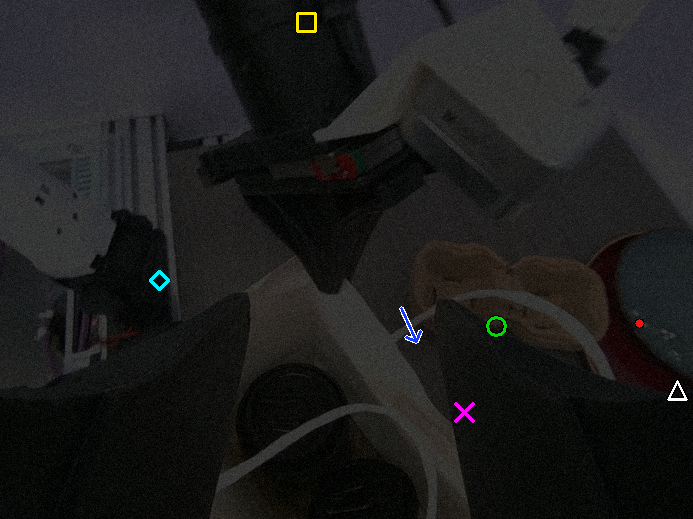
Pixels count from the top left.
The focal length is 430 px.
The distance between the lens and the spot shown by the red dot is 49.5cm.
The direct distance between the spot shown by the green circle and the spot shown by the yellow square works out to 37.2cm.
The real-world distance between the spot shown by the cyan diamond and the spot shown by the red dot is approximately 57.0cm.
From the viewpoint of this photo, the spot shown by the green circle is 44.0cm away.
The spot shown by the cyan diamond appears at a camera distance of 50.2cm.
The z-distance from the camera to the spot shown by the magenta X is 11.6cm.
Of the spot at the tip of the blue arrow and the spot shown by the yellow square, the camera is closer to the spot shown by the yellow square.
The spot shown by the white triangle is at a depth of 47.0cm.
